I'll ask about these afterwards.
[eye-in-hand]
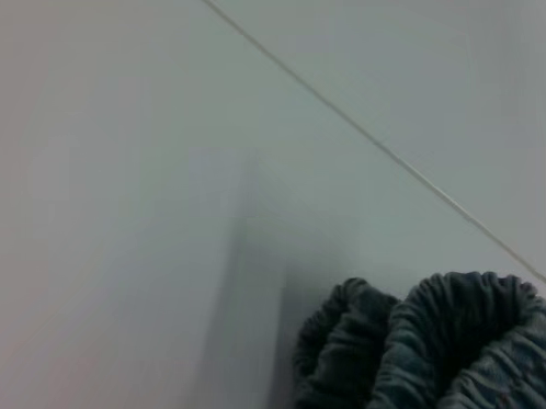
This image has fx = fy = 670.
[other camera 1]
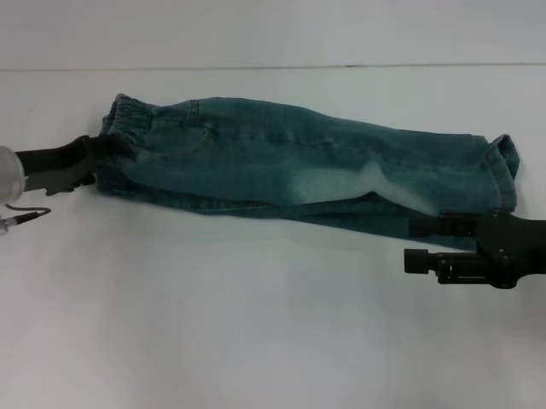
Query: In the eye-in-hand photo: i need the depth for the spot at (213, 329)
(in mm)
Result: 211 millimeters.
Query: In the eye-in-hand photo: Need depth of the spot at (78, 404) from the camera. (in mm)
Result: 169 millimeters.
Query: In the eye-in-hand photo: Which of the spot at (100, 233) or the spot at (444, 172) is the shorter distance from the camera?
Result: The spot at (100, 233).
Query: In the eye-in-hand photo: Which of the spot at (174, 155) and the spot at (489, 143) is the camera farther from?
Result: The spot at (489, 143).
